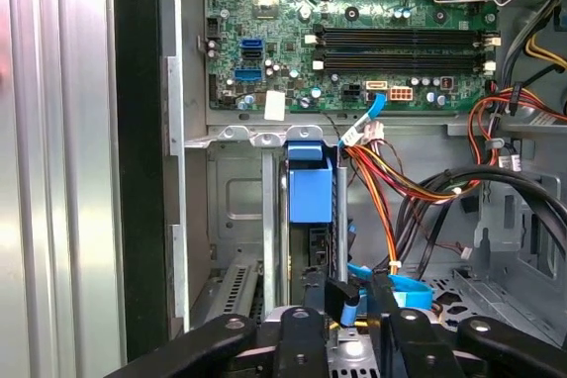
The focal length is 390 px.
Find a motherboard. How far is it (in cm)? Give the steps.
Position in the image: (330, 14)
Endpoints: (206, 8), (497, 8)
Size in the image = 497 - 206 = 291 px
Actual size: about 24.6 cm
Depth = focal length * actual size / size in the image = 390 * 24.6 / 291 = 33.0 cm
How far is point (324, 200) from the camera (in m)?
0.194
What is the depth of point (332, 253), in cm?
20.6
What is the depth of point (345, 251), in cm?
20.9
